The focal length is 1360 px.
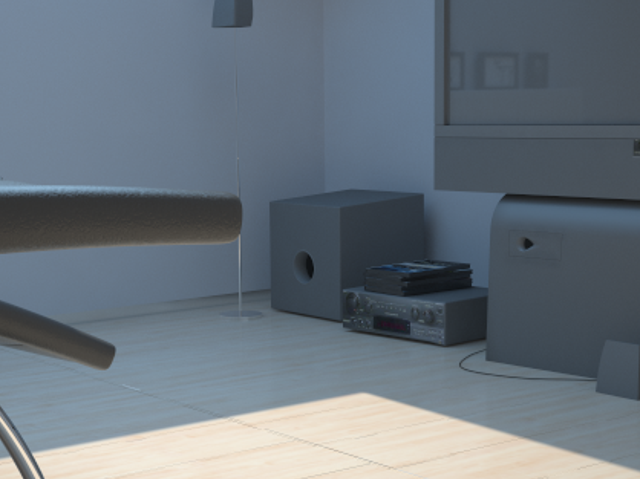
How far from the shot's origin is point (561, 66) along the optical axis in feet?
12.8

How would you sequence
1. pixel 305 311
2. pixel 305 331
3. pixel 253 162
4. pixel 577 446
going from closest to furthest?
pixel 577 446 < pixel 305 331 < pixel 305 311 < pixel 253 162

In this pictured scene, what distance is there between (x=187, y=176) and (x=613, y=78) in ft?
6.02

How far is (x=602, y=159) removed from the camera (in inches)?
150

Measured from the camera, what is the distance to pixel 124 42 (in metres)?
4.86

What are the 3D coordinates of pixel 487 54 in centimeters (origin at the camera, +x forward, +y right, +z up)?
(407, 49, 54)

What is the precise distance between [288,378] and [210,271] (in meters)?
1.41

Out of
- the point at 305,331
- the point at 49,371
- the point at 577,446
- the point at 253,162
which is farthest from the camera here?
the point at 253,162

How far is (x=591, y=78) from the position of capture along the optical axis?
3.82 meters

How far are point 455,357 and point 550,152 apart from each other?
2.24 ft

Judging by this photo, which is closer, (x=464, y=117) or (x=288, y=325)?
(x=464, y=117)

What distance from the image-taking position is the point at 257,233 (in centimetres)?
531

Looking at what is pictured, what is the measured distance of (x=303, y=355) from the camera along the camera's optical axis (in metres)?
4.18

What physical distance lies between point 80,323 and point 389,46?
5.08 feet

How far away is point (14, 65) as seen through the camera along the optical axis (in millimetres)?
4591

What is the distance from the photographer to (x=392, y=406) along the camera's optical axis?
3.49m

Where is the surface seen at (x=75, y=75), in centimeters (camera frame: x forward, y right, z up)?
(474, -86, 58)

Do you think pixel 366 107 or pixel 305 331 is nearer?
pixel 305 331

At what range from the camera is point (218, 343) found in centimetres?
440

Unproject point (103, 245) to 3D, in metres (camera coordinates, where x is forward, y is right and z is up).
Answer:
(1.29, -0.21, -0.01)

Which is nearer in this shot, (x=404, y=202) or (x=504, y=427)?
(x=504, y=427)

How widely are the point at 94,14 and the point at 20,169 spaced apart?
0.61 m

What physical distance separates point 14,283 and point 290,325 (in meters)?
0.97
